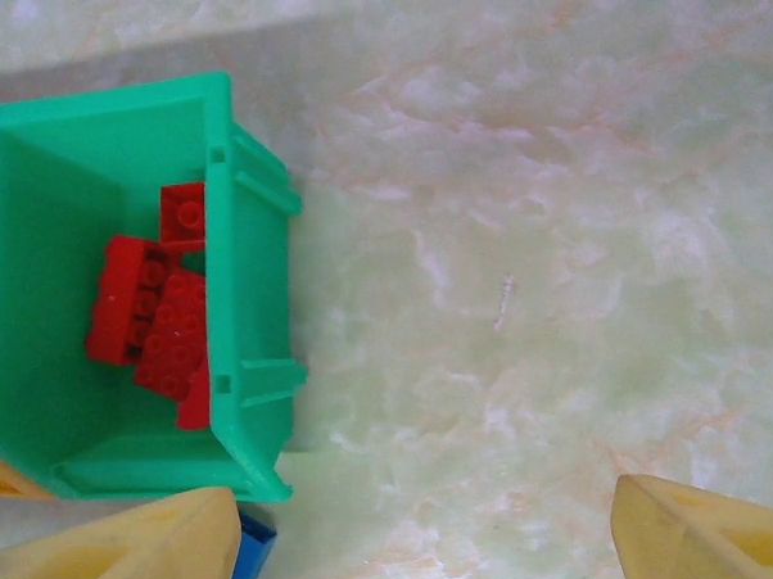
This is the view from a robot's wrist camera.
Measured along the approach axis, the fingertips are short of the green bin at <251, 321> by 12 cm.
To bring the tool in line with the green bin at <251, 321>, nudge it left.
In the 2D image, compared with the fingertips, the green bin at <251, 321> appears higher.
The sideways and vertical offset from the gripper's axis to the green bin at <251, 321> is 7 cm to the left and 2 cm down.
